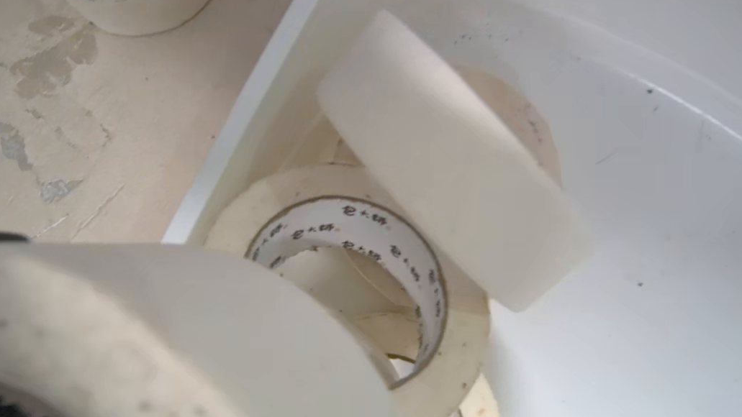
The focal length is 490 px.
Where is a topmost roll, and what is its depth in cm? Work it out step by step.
Position in the image: (419, 128)
Opposite edges: (346, 53), (559, 279)
Apparent span = √((559 − 346)² + (279 − 53)²) = 311 px
Actual span ≈ 10.4 cm
Depth = focal length × actual span / apparent span = 490 × 10.4 / 311 = 16.4 cm
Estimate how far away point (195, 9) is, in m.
0.30
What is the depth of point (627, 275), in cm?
27.6
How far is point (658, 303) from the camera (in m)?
0.28
